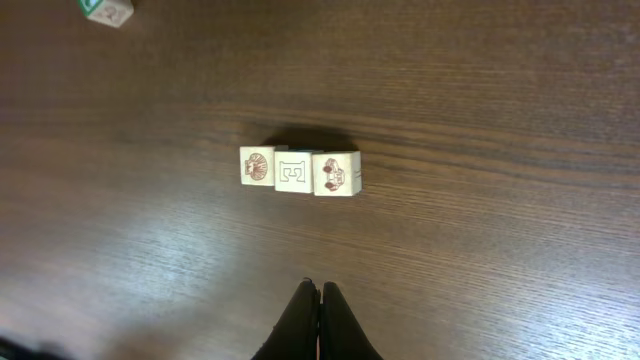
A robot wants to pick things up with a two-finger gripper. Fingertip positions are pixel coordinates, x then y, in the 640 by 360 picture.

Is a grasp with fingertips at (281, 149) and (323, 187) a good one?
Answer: No

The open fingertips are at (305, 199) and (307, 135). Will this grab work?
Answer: Yes

